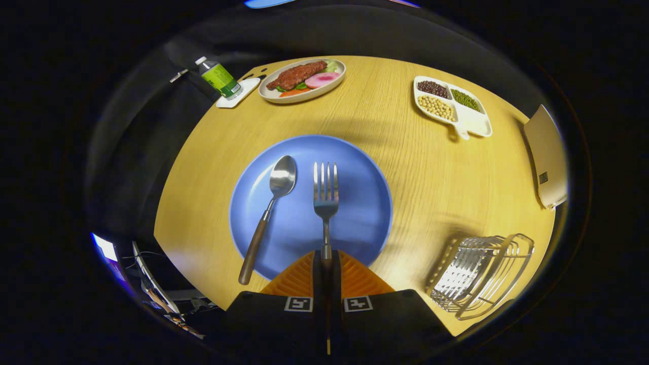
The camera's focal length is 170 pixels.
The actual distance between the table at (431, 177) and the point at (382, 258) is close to 13 cm.
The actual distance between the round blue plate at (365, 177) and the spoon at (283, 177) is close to 11 cm.
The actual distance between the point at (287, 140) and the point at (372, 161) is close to 12 cm.
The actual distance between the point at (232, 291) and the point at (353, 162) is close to 29 cm.
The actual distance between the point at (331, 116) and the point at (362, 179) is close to 14 cm.
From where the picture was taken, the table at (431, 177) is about 18 cm away.
